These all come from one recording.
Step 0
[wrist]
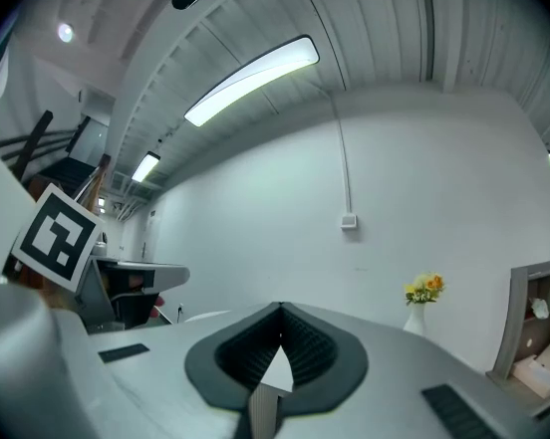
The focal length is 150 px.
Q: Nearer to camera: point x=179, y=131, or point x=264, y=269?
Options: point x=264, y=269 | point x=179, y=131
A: point x=264, y=269
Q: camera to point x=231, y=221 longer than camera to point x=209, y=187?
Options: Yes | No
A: No
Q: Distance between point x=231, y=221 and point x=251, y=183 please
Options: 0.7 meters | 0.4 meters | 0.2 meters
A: 0.4 meters
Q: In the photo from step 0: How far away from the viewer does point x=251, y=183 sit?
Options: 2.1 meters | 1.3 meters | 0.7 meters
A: 1.3 meters
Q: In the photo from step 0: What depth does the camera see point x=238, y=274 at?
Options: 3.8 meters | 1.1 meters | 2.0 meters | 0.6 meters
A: 1.1 meters
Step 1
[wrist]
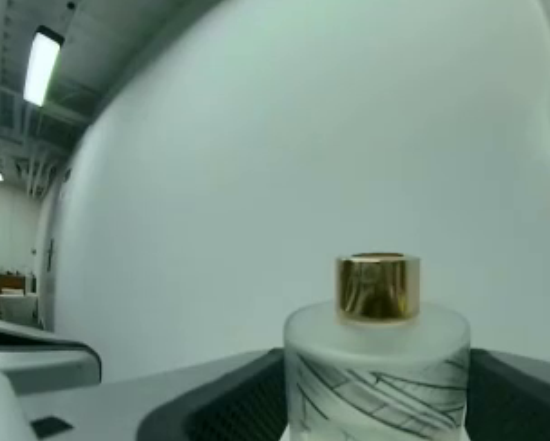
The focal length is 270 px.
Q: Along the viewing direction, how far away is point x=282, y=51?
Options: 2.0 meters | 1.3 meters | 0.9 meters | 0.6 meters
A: 0.6 meters
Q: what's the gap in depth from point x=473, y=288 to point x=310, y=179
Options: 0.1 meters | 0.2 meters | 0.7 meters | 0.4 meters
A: 0.2 meters
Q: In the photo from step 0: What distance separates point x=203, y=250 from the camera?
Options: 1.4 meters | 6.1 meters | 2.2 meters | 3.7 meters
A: 1.4 meters
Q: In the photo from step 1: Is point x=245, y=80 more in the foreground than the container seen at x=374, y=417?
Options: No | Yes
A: No
